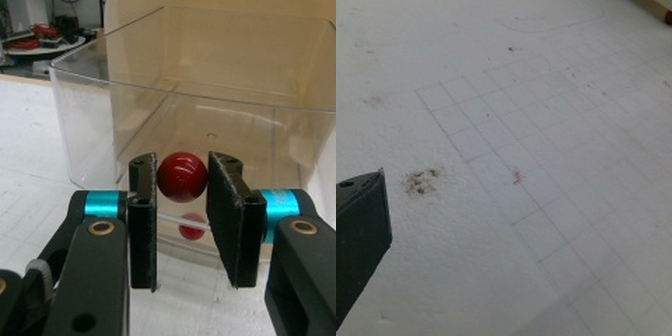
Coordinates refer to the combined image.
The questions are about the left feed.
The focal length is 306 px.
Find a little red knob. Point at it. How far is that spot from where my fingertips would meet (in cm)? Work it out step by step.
Where the fingertips would meet: at (174, 185), depth ≈ 11.2 cm
Little red knob: at (181, 175), depth ≈ 10.7 cm
Forward = object depth − fingertip depth = 10.7 − 11.2 = -0.5 cm
Right of the fingertips ≈ 0.2 cm
Down from the fingertips ≈ -0.4 cm
Total distance = √(forward² + right² + down²) = √((-0.5)² + 0.2² + (-0.4)²) = 0.7 cm
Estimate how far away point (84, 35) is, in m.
2.89
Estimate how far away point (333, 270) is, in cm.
5.5
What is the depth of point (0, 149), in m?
0.37
